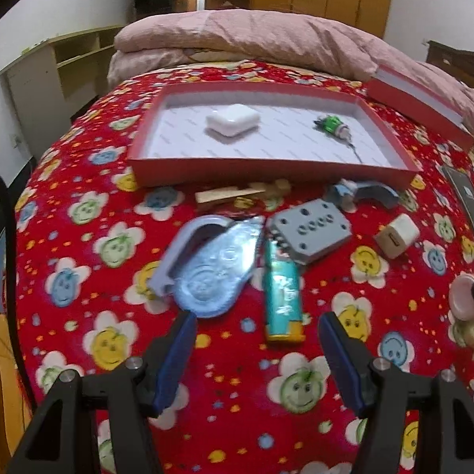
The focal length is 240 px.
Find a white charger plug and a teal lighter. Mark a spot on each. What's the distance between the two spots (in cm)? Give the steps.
White charger plug: at (396, 235), depth ≈ 16.7 cm
Teal lighter: at (283, 295), depth ≈ 14.8 cm
Gap across the image ≈ 10.2 cm
Depth gap = 16.7 - 14.8 = 1.9 cm
Total distance = sqrt(gap across the image^2 + depth gap^2) = sqrt(10.2^2 + 1.9^2) = 10.4 cm
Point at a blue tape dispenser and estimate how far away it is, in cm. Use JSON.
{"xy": [210, 271], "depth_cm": 15.3}
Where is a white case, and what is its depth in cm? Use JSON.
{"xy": [232, 121], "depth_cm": 22.1}
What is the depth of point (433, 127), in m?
0.361
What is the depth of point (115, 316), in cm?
13.8
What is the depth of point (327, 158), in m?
0.234
